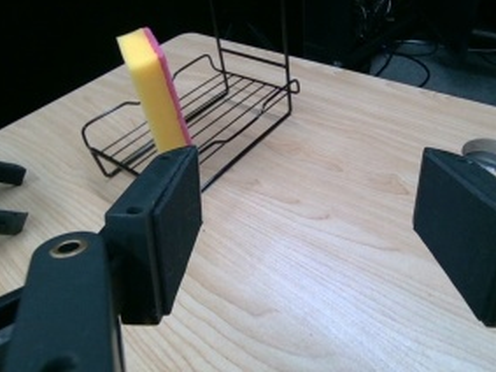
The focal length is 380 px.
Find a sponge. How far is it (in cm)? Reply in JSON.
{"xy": [141, 50], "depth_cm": 29.8}
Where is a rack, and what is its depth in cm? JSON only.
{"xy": [235, 104], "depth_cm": 49.6}
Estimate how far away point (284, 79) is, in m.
0.53
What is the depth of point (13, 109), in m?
0.83
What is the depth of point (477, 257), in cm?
7.9
